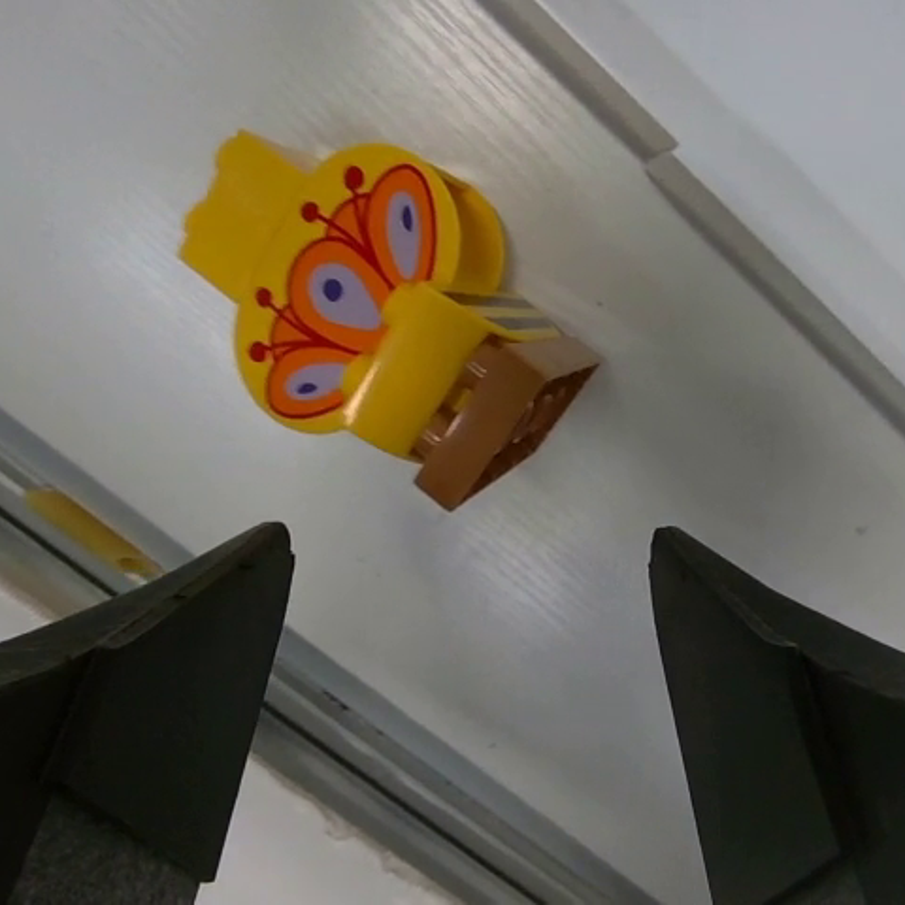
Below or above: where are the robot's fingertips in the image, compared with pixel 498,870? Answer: above
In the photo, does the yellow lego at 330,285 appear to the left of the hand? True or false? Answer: true
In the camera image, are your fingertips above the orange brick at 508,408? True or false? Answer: false
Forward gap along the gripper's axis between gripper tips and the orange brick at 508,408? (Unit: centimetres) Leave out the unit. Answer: 1.0
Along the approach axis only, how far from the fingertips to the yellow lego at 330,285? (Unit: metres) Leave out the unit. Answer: 0.041
